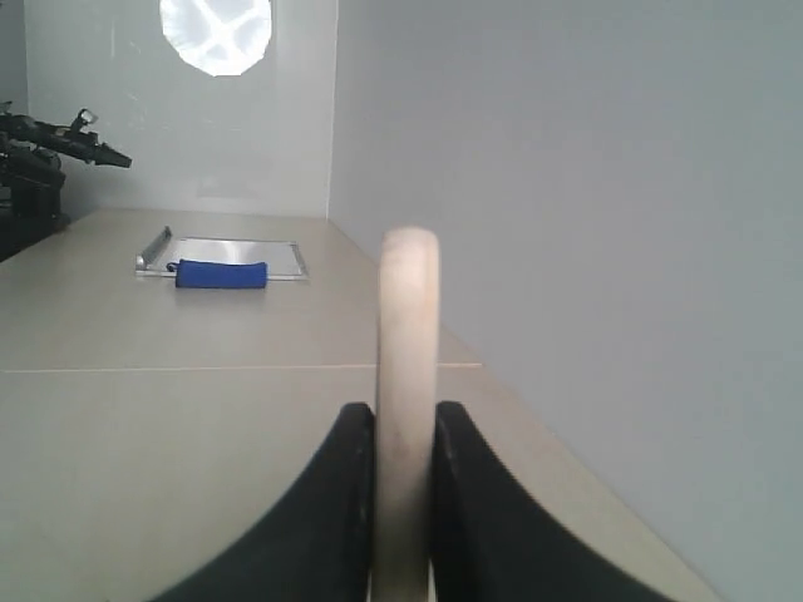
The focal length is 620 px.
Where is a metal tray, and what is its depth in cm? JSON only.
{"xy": [282, 257], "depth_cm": 134.8}
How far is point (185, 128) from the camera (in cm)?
191.0
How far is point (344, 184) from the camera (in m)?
1.79
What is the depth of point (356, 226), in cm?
159.3
